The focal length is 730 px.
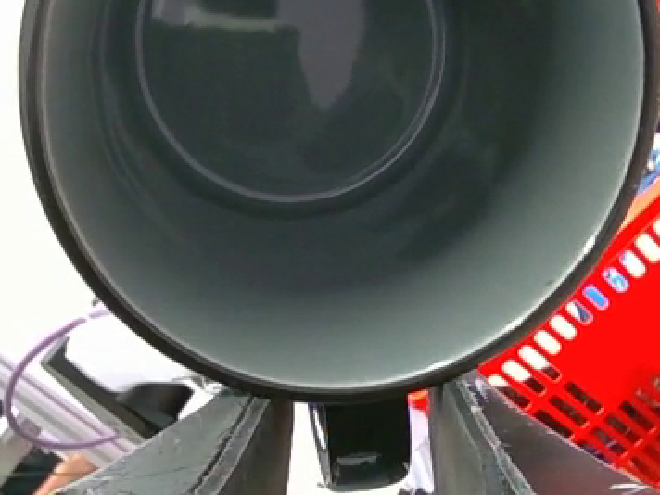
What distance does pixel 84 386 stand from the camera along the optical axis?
58.5 centimetres

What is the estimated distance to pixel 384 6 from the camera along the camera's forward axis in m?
0.15

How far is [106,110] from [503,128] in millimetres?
74

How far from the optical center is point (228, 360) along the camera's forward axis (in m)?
0.12

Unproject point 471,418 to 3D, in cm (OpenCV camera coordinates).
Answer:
(1.9, 2.3, 9.9)

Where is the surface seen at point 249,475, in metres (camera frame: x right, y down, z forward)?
(-0.010, 0.029, 0.093)

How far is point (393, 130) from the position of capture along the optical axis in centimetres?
15.8

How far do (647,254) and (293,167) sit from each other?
0.41 meters

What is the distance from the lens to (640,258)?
49.5cm

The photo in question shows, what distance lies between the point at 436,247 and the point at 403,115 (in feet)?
0.10

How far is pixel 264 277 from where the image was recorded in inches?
5.57

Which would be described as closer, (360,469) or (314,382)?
(314,382)

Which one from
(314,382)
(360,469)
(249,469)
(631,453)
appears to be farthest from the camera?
(631,453)

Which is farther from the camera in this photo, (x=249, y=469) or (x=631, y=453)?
(x=631, y=453)

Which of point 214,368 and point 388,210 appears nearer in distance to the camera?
point 214,368

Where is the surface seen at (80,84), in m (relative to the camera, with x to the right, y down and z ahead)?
(-0.038, -0.025, 0.114)

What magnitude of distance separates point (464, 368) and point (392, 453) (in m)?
0.04

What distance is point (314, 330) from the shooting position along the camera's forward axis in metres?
0.13

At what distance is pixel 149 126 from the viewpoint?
142mm

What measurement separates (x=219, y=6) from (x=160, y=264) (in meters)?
0.05

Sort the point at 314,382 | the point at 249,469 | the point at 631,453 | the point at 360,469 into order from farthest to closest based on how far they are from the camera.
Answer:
the point at 631,453
the point at 360,469
the point at 314,382
the point at 249,469

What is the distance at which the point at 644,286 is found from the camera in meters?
0.50
